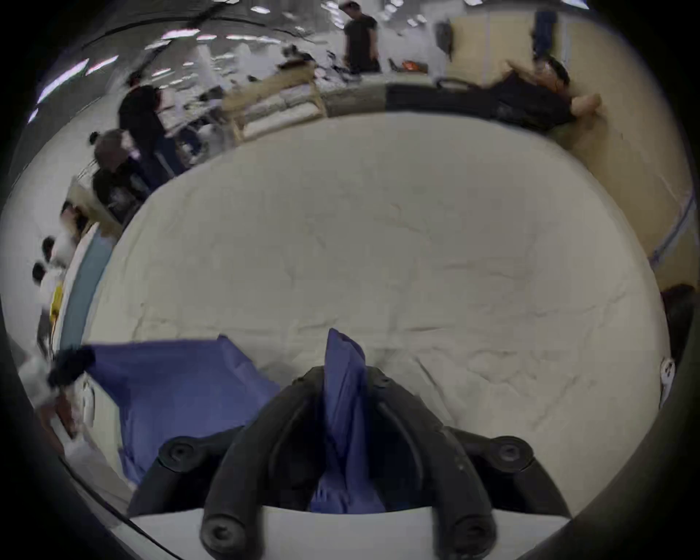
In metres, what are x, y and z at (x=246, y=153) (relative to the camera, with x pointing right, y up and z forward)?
(-0.356, 0.438, 0.567)

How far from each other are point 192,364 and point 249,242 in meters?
0.212

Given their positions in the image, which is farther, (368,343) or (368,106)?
(368,106)

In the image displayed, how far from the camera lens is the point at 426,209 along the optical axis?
0.298 meters

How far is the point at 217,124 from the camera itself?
13.050 ft

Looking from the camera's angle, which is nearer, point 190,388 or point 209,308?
point 190,388

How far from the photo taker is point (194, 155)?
7.909 feet

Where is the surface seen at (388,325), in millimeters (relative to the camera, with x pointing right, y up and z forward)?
(41, -48, 219)

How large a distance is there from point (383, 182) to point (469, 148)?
0.946 ft

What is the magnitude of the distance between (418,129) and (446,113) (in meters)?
0.275

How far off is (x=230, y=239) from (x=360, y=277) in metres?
0.253

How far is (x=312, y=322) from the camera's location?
233 mm

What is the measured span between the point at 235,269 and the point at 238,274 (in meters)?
0.016

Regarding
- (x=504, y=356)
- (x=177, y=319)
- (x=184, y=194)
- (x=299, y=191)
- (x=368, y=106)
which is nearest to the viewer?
(x=504, y=356)

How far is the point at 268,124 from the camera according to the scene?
3.001 ft

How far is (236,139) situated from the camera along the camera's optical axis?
2.968 ft

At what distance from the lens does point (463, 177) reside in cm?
33.2

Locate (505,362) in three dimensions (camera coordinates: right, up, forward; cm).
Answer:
(17.0, -9.0, 17.4)

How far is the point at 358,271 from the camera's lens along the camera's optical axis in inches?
10.16

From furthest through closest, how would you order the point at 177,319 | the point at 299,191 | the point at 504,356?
1. the point at 299,191
2. the point at 177,319
3. the point at 504,356

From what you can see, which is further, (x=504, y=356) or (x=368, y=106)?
(x=368, y=106)

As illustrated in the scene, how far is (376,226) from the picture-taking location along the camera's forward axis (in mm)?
291

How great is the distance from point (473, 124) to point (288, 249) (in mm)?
751
